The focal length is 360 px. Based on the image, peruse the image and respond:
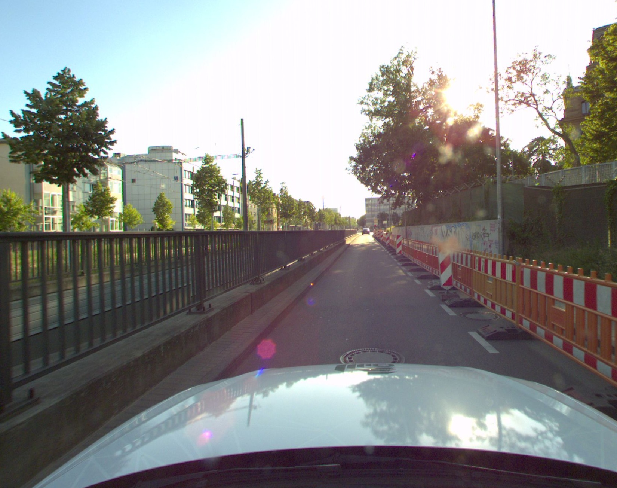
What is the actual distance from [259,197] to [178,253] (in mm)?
27191

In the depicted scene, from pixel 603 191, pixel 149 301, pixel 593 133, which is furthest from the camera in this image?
pixel 593 133

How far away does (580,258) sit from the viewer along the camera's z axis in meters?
8.34

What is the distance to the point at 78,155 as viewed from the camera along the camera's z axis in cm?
1182

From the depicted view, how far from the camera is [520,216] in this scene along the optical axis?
1361 centimetres

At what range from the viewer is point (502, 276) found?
541cm

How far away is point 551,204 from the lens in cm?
1112

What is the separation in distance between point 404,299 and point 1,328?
6751 millimetres

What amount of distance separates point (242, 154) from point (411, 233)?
18.5 meters

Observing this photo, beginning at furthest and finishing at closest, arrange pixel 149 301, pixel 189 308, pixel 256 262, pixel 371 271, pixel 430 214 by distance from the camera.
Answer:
1. pixel 430 214
2. pixel 371 271
3. pixel 256 262
4. pixel 189 308
5. pixel 149 301

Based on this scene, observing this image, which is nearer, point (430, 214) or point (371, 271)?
point (371, 271)

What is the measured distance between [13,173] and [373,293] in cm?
5619

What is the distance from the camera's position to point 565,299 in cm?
368

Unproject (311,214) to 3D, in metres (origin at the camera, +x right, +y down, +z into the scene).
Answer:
(0.73, -4.89, 60.96)

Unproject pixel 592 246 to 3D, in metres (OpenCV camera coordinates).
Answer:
(7.26, 0.07, 8.37)

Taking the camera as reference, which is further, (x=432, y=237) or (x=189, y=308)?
(x=432, y=237)

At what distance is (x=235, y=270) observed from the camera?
19.9 ft

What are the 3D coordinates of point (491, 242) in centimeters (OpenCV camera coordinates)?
(683, -4, 1273)

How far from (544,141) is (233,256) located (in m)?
29.3

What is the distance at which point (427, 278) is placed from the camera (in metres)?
11.2

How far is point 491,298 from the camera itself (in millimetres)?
6033

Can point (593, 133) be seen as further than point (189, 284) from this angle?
Yes

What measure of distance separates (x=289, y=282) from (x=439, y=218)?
23.3 m
